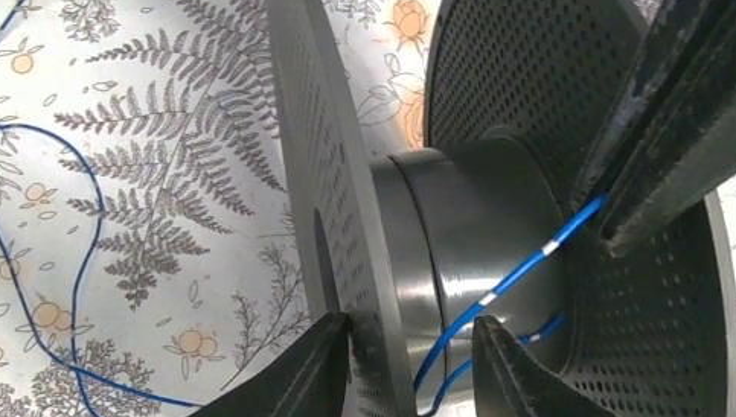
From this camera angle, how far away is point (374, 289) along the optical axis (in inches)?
4.47

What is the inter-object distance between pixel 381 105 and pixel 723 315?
0.21 meters

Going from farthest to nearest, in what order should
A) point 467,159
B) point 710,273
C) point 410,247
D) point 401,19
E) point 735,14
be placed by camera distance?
point 401,19 → point 467,159 → point 410,247 → point 710,273 → point 735,14

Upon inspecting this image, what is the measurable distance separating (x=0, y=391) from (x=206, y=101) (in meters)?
0.15

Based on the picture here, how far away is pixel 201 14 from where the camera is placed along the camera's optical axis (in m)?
0.31

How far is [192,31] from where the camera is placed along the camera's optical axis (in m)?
0.31

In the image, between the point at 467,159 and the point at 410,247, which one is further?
the point at 467,159

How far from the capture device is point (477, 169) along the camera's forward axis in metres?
0.19

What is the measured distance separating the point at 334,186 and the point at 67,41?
0.720 feet

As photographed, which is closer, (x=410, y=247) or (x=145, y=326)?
(x=410, y=247)

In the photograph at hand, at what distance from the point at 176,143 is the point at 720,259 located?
23.5cm

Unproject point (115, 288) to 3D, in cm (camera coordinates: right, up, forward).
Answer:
(-10.8, -3.5, 29.0)

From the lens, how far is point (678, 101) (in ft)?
0.30

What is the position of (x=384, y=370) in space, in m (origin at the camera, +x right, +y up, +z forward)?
(0.003, -0.029, 0.115)

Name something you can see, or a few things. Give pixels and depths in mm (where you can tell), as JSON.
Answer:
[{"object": "thin blue cable", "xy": [517, 273]}, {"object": "hub", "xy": [465, 230], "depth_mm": 171}]

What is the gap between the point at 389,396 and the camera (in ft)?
0.38

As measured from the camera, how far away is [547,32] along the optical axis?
0.18 meters

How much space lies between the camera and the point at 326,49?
5.12 inches
